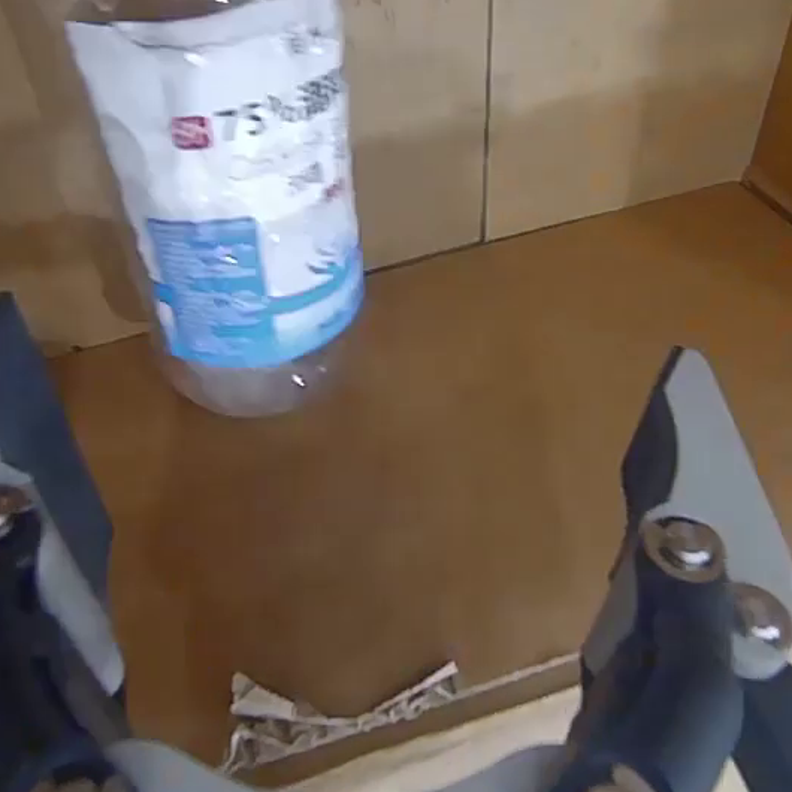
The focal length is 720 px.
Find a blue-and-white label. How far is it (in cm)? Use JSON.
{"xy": [226, 115], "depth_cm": 15.1}
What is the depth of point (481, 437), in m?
0.210
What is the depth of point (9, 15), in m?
0.182
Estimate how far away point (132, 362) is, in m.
0.247
